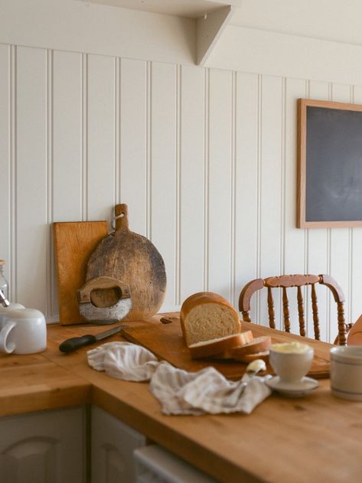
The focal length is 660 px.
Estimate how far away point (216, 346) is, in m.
1.49
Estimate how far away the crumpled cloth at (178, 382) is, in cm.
129.5
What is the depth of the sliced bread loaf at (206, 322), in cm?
167.8
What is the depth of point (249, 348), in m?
1.49
